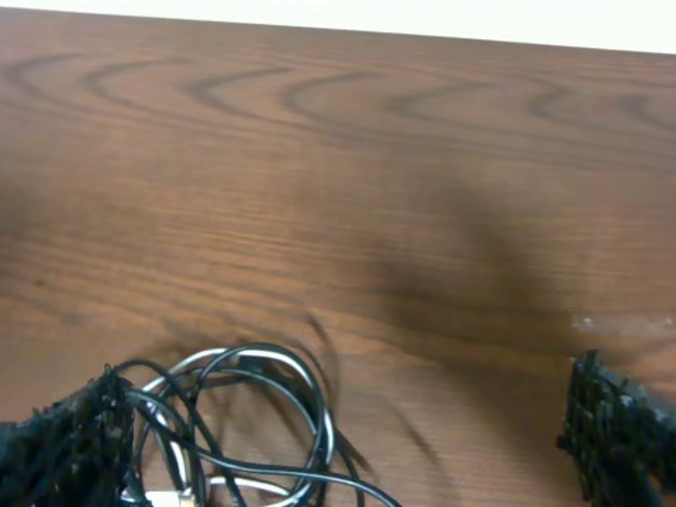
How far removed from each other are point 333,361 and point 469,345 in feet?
0.33

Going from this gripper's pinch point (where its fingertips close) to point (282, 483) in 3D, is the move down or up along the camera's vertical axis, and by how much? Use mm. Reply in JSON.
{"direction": "down", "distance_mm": 117}

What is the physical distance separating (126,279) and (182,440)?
14.0 centimetres

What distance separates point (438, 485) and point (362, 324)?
0.392ft

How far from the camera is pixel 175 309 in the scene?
0.36m

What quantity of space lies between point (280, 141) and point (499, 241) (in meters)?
0.22

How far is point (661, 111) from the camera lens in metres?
0.43

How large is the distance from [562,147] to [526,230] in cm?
10.1

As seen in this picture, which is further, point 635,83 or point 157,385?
point 635,83

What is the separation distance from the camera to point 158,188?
1.336 ft

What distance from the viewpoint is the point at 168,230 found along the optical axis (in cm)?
38.8

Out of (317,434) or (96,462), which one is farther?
(317,434)

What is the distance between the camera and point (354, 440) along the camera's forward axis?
1.021 feet

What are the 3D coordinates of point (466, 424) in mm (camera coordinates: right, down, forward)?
(89, 118, 314)

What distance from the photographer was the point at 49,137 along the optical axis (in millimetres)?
437

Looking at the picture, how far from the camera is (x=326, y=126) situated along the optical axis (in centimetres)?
43.5

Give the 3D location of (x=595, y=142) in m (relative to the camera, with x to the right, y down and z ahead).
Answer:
(0.240, -0.103, 0.420)

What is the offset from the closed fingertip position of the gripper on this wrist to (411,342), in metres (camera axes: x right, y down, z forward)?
(0.054, 0.032, 0.245)

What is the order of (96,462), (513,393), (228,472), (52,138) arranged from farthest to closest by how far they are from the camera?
(52,138)
(513,393)
(228,472)
(96,462)

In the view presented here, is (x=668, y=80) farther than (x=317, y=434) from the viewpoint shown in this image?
Yes

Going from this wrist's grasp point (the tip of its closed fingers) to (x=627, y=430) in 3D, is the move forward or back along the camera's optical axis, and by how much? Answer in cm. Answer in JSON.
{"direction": "back", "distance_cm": 2.0}

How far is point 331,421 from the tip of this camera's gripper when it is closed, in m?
0.23

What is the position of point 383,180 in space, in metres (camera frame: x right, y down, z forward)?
(0.041, -0.065, 0.405)

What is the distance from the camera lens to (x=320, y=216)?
0.39 m

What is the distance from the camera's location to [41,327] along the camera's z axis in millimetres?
351

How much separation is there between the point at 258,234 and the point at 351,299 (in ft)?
0.32

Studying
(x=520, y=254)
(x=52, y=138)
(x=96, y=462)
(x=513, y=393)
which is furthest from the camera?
(x=52, y=138)
